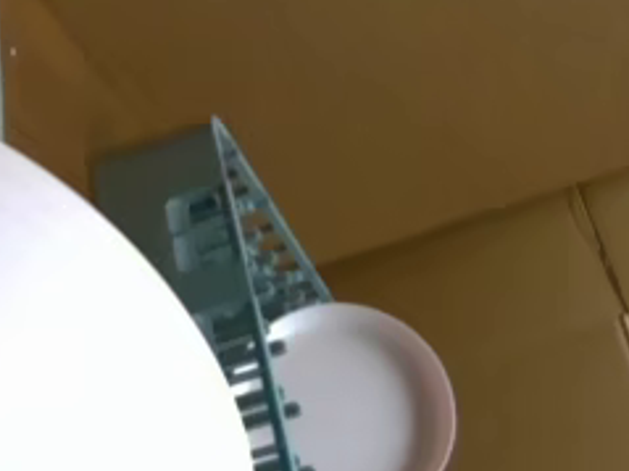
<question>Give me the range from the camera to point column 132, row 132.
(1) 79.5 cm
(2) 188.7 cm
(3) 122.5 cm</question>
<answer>(1)</answer>
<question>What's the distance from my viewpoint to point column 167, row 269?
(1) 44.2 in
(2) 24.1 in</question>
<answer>(2)</answer>
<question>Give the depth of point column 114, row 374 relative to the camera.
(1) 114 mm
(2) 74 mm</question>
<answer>(2)</answer>
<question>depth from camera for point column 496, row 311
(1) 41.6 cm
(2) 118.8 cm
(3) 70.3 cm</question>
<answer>(2)</answer>
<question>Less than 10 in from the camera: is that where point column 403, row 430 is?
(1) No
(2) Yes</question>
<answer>(1)</answer>
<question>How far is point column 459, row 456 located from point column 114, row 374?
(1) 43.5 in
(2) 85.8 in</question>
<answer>(1)</answer>
